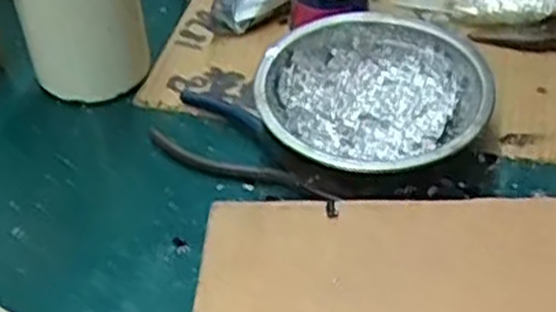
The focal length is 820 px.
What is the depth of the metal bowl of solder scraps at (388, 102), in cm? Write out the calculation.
Opposite edges: (252, 92), (495, 92)
Real size ≈ 13.8 cm
Size in the image = 495 − 252 = 243 px
Distance = focal length × real size ÷ size in the image = 820 × 13.8 ÷ 243 = 46.6 cm
